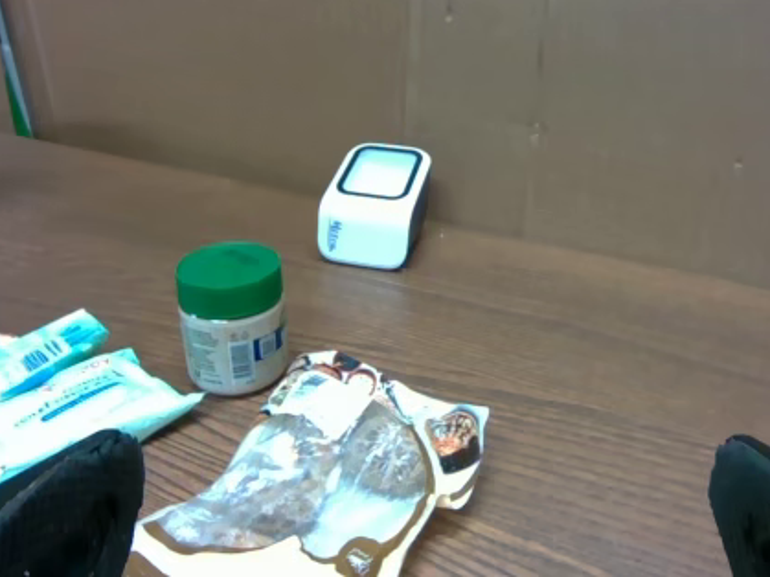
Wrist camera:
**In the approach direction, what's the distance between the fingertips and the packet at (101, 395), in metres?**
0.203 metres

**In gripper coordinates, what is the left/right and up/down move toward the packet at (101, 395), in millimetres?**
Left by 192 millimetres, down by 152 millimetres

